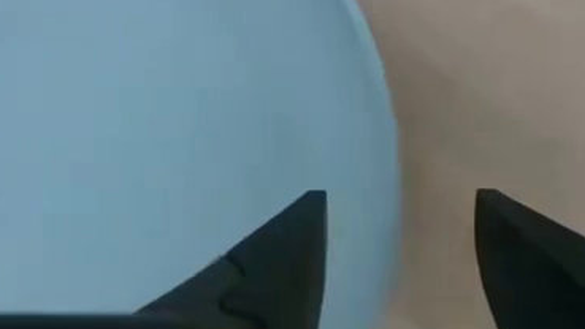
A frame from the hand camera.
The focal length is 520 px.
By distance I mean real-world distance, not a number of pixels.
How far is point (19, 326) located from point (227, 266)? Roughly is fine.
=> 36 mm.
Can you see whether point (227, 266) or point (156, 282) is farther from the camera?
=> Point (156, 282).
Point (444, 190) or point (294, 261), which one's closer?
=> Point (294, 261).
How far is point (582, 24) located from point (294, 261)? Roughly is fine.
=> 102 mm.
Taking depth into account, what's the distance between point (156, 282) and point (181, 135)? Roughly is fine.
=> 43 mm.
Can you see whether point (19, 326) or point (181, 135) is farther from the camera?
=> Point (181, 135).
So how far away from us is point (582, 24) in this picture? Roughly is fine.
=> 123 mm.
